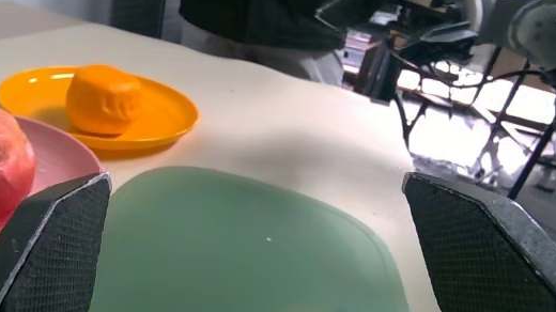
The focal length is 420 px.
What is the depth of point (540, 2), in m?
0.353
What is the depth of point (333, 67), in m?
0.935
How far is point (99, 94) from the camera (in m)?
0.360
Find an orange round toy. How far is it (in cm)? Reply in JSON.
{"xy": [104, 95], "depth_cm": 36.1}
